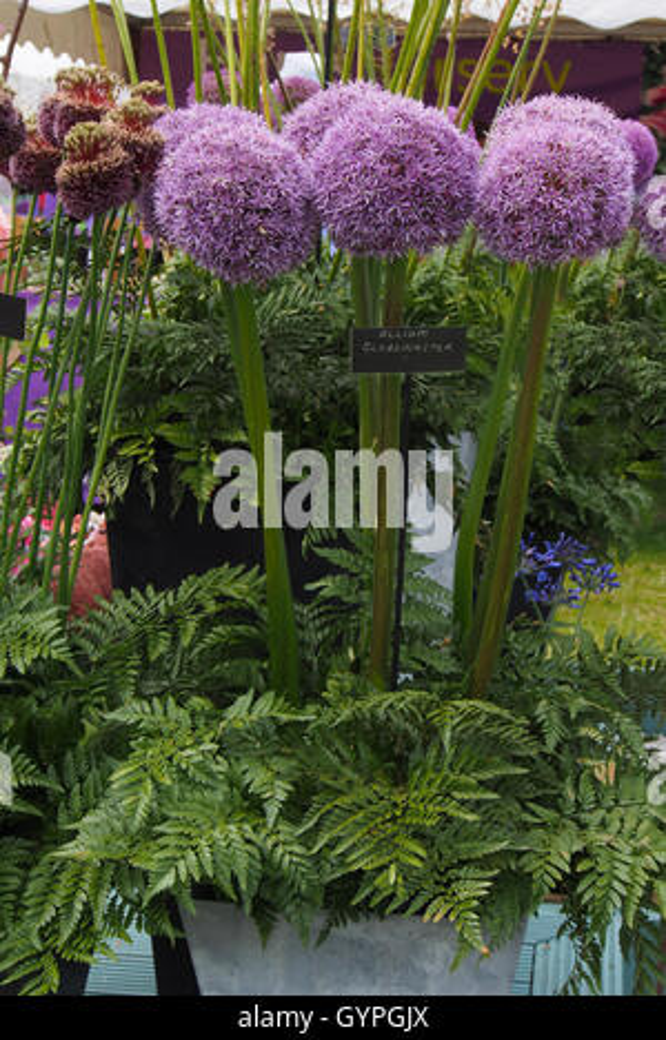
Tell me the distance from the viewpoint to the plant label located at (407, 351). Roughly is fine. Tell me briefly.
6 ft from the camera.
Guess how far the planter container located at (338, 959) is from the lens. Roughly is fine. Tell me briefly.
About 6 ft.
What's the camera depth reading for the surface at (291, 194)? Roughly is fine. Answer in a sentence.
Its depth is about 6 ft.
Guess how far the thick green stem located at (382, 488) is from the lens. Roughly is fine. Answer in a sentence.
It's roughly 6 ft from the lens.
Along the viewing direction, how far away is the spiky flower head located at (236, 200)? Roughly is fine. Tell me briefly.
About 6 ft.
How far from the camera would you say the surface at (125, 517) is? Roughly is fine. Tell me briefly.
Roughly 8 ft from the viewpoint.
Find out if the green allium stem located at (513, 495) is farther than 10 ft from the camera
No.
